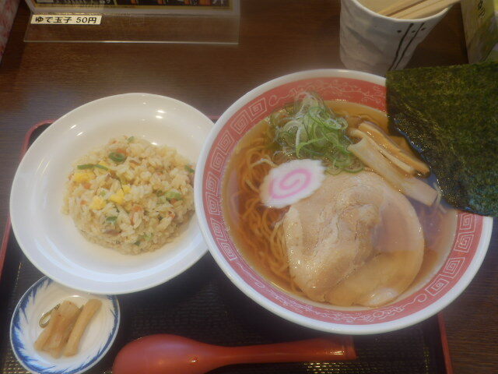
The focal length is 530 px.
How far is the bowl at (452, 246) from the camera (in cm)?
42.6
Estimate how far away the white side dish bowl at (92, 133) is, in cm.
46.2
